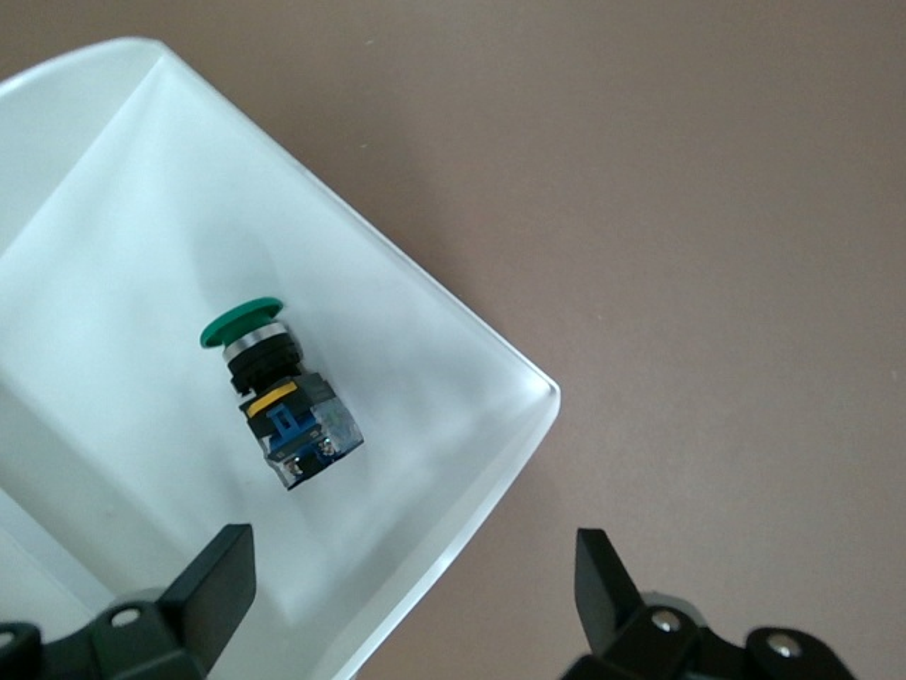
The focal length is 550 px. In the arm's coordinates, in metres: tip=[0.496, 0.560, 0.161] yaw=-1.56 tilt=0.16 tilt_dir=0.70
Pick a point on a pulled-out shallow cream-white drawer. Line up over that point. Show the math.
Pulled-out shallow cream-white drawer: at (469, 466)
Where the gripper would land: (452, 471)
Offset right in the image ≈ 0.008 m
Offset up in the image ≈ 0.002 m
Image right, in the arm's axes = (cos(yaw), sin(yaw)) = (cos(-1.56), sin(-1.56)) = (0.011, -1.000)
Image up, in the arm's axes = (-sin(yaw), cos(yaw)) = (1.000, 0.011)
Move = offset right · image right + offset up · image up = 0.008 · (0.011, -1.000) + 0.002 · (1.000, 0.011) = (0.002, -0.008) m
Target = tip + move = (0.496, 0.560) + (0.002, -0.008) = (0.498, 0.552) m
Distance to move = √(0.002² + (-0.008)²) = 0.008 m
Already lined up (within 0.02 m)? 0.008 < 0.02, so yes
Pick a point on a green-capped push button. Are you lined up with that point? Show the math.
Green-capped push button: at (278, 394)
Where the gripper would land: (452, 471)
Offset right in the image ≈ -0.069 m
Offset up in the image ≈ 0.039 m
Image right, in the arm's axes = (cos(yaw), sin(yaw)) = (cos(-1.56), sin(-1.56)) = (0.011, -1.000)
Image up, in the arm's axes = (-sin(yaw), cos(yaw)) = (1.000, 0.011)
Move = offset right · image right + offset up · image up = -0.069 · (0.011, -1.000) + 0.039 · (1.000, 0.011) = (0.038, 0.069) m
Target = tip + move = (0.496, 0.560) + (0.038, 0.069) = (0.534, 0.629) m
Distance to move = √(0.038² + 0.069²) = 0.079 m
Lined up (within 0.02 m)? 0.079 ≥ 0.02, so no
